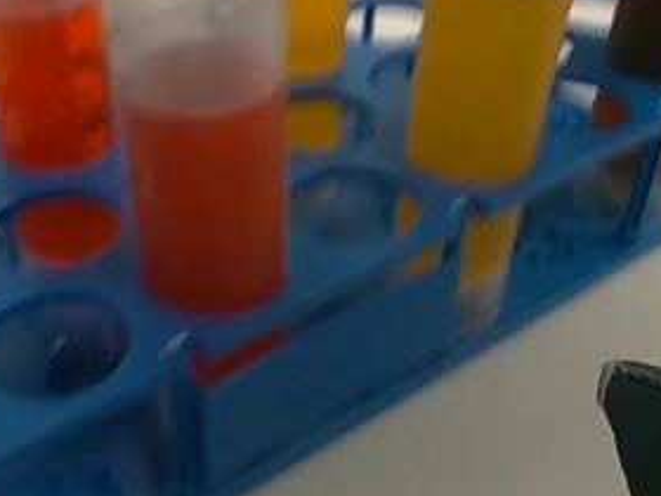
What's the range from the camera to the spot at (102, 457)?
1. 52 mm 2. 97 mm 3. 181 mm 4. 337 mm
3. 181 mm

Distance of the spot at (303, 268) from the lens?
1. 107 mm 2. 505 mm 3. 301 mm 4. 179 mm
4. 179 mm

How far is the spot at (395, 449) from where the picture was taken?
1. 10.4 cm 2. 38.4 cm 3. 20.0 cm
3. 20.0 cm

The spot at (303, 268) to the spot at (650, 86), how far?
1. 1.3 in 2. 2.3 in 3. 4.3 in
3. 4.3 in

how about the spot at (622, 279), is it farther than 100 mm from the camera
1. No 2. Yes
2. Yes

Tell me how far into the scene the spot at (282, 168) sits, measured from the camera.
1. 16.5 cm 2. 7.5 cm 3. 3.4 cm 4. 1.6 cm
1. 16.5 cm

